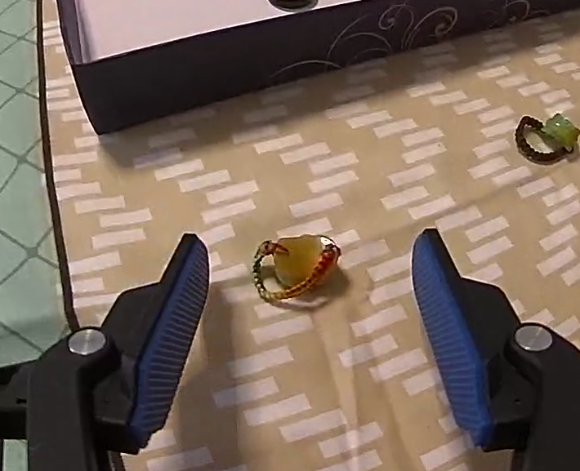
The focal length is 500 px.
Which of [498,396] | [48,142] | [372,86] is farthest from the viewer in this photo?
[372,86]

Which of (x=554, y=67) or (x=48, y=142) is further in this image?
(x=554, y=67)

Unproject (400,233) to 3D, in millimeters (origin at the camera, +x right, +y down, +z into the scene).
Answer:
(34, 0, 152)

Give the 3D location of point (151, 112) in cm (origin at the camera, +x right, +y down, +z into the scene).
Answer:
(-4.8, -4.1, 16.5)

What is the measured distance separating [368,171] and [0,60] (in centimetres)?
16.0

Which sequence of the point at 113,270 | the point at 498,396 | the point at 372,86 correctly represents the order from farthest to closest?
the point at 372,86, the point at 113,270, the point at 498,396

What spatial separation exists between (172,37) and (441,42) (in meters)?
0.12

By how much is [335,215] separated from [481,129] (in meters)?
0.07

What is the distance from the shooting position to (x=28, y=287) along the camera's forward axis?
134 mm

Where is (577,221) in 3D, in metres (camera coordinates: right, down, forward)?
(0.099, 0.000, 0.155)

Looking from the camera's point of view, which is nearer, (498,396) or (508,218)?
(498,396)

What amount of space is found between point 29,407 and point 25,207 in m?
0.10

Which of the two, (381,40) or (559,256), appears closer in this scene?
(559,256)

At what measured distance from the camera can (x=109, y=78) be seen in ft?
0.48

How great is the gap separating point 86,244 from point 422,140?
0.12 metres

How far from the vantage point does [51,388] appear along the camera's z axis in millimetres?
71

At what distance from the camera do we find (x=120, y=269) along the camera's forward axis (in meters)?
0.14

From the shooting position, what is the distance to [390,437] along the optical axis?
0.399 ft

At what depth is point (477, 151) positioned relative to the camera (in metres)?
0.17

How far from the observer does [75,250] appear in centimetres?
14.3

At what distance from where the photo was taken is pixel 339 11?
15.9 cm

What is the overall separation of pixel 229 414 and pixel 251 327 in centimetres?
2.5

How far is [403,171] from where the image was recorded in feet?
0.54
